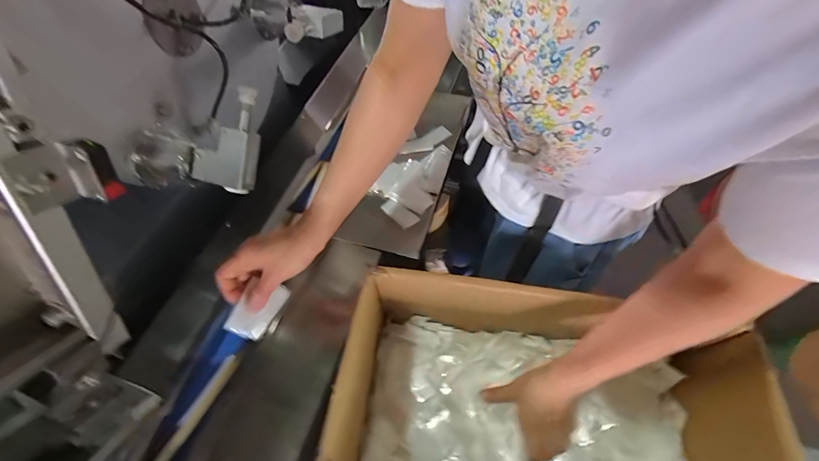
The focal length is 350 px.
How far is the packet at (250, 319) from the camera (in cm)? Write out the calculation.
Opposite edges: (280, 285), (244, 338)
Real span ≈ 7.6 cm
Span in pixels = √((280 − 244)² + (338 − 285)²) = 64 px
Depth = focal length × real span / span in pixels = 350 × 7.6 / 64 = 41.6 cm
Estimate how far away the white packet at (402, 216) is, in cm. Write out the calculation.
Opposite edges: (385, 201), (413, 225)
Real span ≈ 6.2 cm
Span in pixels = √((413 − 385)² + (225 − 201)²) = 37 px
Depth = focal length × real span / span in pixels = 350 × 6.2 / 37 = 58.6 cm
